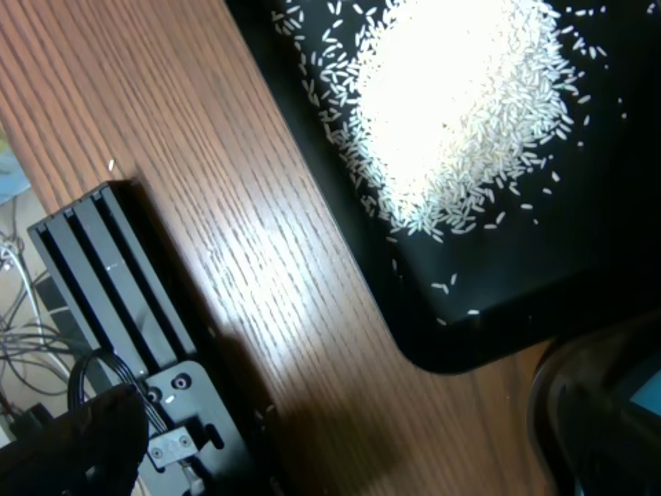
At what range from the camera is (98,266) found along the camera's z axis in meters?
0.25

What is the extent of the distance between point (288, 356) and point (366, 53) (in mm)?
169

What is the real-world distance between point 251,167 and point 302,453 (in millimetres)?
171

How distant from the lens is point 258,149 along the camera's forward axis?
243mm

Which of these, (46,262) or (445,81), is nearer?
(445,81)

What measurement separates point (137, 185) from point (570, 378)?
24.7cm

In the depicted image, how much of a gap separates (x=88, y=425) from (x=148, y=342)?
18.5 cm

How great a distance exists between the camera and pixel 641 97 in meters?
0.20

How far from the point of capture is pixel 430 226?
230 mm

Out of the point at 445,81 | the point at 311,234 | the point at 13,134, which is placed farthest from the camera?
the point at 13,134

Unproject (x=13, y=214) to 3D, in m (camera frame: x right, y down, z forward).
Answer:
(-0.775, -0.083, 1.116)

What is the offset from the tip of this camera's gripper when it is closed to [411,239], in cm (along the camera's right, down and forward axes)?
(3.9, -3.9, 13.7)

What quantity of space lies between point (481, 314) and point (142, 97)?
0.22 meters

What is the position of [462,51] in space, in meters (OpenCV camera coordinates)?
(0.064, -0.095, 0.214)

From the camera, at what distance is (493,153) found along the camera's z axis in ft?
0.72

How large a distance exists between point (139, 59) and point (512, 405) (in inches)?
10.96

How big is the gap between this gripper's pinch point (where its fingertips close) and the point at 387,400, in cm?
16.9

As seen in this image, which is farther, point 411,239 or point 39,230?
point 39,230

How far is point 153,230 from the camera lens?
0.853 ft

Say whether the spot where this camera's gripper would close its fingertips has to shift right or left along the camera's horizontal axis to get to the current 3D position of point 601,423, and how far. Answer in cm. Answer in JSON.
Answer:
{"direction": "right", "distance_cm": 4.6}

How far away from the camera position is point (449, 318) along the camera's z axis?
23.5 cm

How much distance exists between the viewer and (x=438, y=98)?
0.719ft

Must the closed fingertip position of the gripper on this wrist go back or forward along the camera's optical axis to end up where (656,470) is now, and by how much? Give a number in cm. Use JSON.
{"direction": "back", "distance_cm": 3.0}

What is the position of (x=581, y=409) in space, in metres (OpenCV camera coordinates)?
(0.050, 0.032, 0.086)

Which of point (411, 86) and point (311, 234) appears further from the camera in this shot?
point (311, 234)

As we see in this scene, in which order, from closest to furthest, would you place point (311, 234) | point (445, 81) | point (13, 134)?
point (445, 81) < point (311, 234) < point (13, 134)

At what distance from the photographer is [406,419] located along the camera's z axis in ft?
0.83
